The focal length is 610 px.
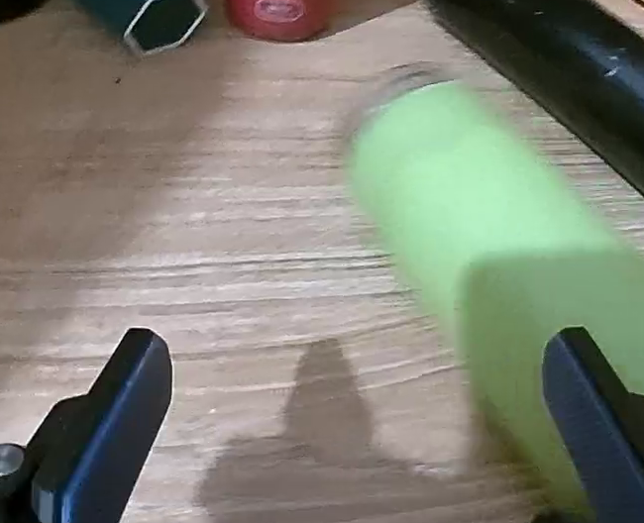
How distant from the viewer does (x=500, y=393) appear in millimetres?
163

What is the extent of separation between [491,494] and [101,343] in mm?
129

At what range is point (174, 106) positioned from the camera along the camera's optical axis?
0.266m

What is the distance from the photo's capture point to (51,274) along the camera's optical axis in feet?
0.651

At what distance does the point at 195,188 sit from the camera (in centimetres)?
23.4

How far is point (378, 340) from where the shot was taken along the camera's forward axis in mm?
202

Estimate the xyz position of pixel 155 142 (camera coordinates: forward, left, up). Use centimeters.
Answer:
(24.9, 7.1, 4.9)

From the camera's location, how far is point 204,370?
18.6 cm

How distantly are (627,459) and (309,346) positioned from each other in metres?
0.131

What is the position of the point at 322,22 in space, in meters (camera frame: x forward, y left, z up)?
(0.311, 0.001, 0.129)

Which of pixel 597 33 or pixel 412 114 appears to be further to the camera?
pixel 597 33

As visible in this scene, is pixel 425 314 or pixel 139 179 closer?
pixel 425 314

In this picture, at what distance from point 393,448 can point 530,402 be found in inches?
1.77

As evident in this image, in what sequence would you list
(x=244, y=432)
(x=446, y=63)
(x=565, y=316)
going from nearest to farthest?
(x=565, y=316)
(x=244, y=432)
(x=446, y=63)

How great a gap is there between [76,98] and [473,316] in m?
0.203

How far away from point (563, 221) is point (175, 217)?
0.138 m

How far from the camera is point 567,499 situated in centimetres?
15.1

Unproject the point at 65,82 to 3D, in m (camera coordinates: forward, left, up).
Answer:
(0.266, 0.125, 0.082)

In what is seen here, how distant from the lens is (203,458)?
16.7 centimetres

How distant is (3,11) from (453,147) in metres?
0.264

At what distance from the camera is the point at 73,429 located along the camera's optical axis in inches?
3.28

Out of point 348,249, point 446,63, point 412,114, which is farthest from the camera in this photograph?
point 446,63

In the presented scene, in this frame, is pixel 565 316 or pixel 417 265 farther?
pixel 417 265
